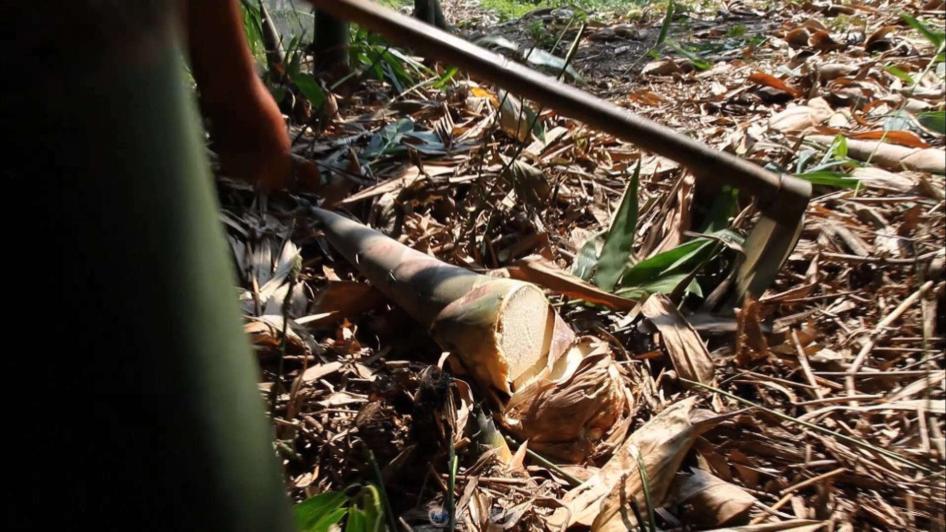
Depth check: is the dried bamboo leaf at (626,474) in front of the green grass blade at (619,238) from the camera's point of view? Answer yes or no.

Yes

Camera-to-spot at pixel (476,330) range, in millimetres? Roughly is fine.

746 mm

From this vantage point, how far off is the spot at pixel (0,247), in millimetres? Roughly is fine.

307 mm

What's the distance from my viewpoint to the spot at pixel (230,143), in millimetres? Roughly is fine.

1047 mm

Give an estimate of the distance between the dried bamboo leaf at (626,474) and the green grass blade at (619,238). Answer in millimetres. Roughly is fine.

344 mm

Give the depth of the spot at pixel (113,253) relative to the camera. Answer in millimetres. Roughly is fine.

318 mm

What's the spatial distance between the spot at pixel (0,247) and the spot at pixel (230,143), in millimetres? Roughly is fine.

764 mm

